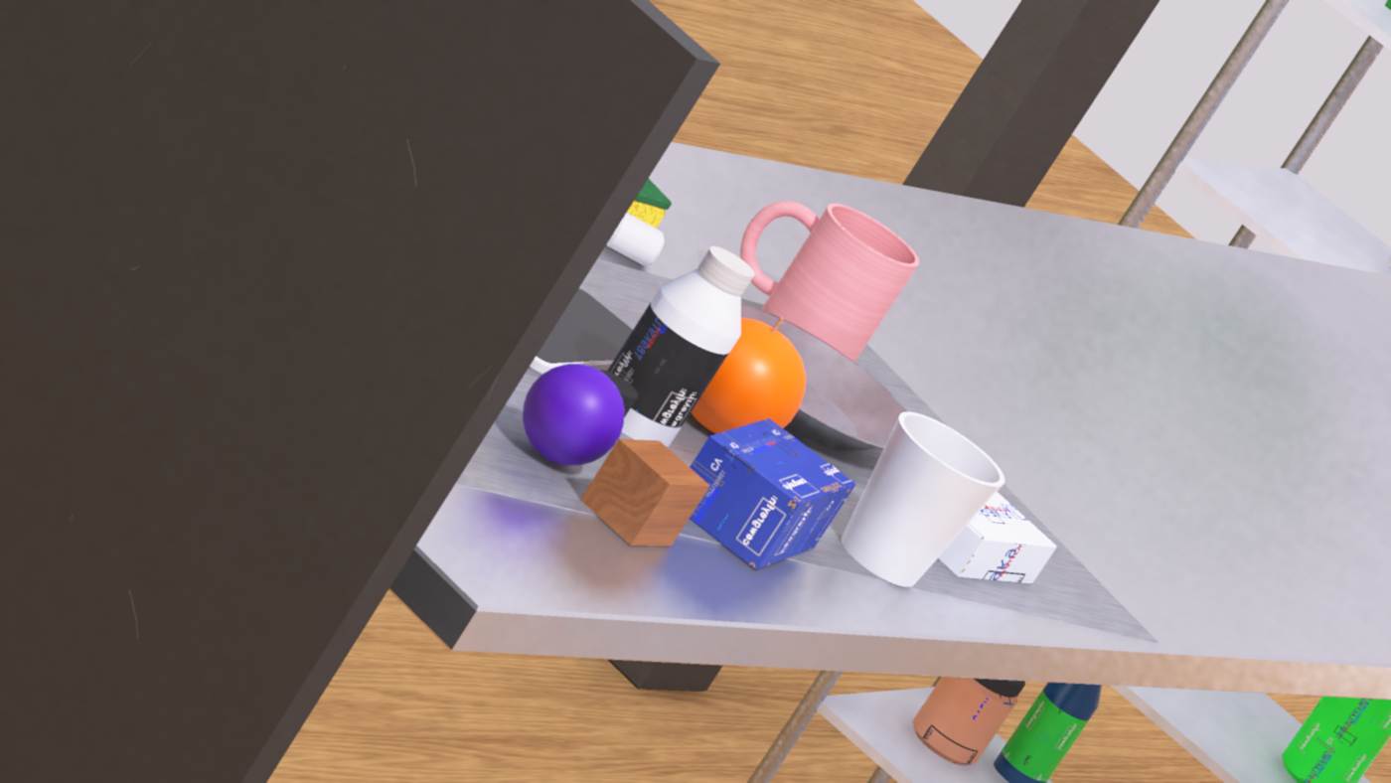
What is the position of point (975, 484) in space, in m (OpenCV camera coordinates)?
(0.161, 0.054, 3.201)

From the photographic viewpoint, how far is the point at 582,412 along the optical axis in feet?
10.020

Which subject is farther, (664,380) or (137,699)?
(664,380)

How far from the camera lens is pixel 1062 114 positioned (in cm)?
526.5

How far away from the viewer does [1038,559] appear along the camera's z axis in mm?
3361

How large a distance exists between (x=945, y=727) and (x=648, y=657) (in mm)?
2094

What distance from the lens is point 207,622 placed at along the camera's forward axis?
2786mm

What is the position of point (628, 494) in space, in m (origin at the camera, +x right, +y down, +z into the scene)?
(-0.037, 0.056, 3.041)

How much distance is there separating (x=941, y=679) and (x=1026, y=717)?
95 millimetres

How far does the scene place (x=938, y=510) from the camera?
3206 millimetres

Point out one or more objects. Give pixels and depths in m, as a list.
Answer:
- cup (918, 499): 3.205 m
- block (645, 492): 3.035 m

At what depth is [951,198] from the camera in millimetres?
4062

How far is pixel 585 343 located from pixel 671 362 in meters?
0.104

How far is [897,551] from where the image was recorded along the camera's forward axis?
10.563ft

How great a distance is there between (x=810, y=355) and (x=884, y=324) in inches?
8.60

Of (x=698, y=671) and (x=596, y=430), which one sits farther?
(x=698, y=671)

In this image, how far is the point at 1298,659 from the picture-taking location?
11.658 feet

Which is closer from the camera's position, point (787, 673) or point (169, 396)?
point (169, 396)
